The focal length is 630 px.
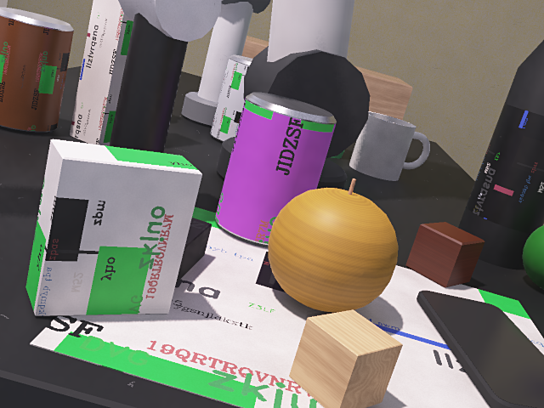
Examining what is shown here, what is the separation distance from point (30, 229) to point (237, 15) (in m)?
0.54

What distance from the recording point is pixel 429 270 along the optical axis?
1.718ft

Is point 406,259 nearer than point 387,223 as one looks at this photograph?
No

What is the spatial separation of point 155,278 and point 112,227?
1.60 inches

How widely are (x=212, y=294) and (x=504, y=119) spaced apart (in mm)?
367

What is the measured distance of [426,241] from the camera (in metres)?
0.53

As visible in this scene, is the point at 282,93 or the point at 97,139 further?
the point at 97,139

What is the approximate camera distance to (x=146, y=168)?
313 millimetres

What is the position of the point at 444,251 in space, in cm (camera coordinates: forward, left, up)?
(51.3, -14.1, -3.9)

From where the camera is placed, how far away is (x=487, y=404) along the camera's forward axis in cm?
35.3

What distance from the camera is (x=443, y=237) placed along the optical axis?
51.4cm

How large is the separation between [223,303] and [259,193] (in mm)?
117

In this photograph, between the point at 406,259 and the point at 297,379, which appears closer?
the point at 297,379

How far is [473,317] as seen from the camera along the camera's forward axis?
448mm

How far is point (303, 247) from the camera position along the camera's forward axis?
0.38m

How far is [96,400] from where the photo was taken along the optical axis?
10.62 inches

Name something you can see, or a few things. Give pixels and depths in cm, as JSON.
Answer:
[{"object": "box", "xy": [110, 230], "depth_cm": 31.6}, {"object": "block", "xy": [444, 253], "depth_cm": 51.3}, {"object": "mug", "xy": [386, 147], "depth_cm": 85.6}, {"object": "can", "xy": [271, 163], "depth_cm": 47.0}]

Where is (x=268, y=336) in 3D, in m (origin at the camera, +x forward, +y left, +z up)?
(0.360, 0.002, -0.076)
